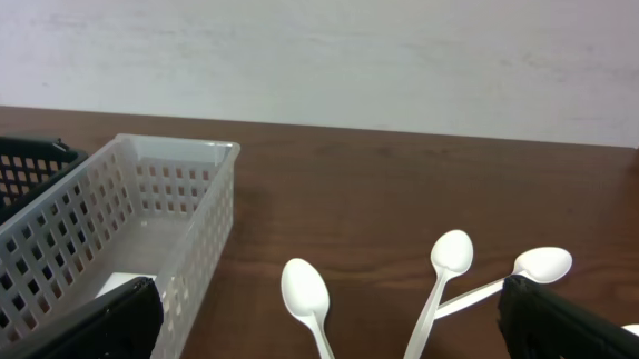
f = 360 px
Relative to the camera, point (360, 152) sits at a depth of 0.546 m.
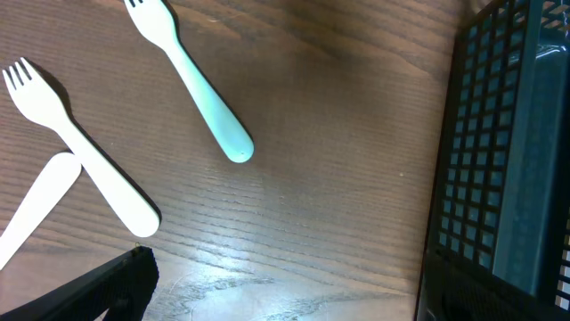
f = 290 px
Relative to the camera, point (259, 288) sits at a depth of 0.229 m.
